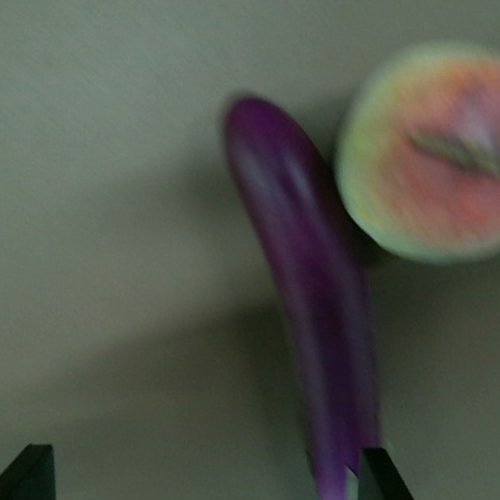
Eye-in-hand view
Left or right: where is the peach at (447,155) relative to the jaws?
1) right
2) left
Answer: 1) right
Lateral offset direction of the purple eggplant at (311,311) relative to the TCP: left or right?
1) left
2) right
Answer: 2) right
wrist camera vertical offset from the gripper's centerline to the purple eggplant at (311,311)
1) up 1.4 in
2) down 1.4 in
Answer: 1) up 1.4 in
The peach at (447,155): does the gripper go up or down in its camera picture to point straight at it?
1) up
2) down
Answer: 1) up
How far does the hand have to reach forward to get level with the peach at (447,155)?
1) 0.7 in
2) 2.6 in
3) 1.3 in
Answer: 3) 1.3 in
